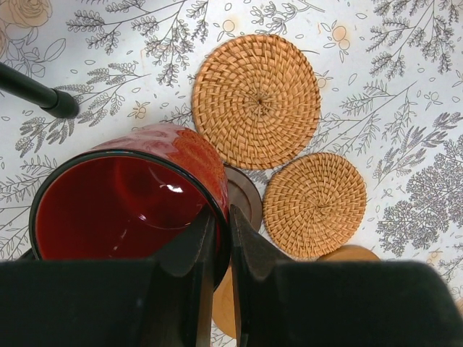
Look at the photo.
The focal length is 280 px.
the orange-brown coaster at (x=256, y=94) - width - 4in
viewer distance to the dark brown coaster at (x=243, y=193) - 9in
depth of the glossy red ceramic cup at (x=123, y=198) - 7in
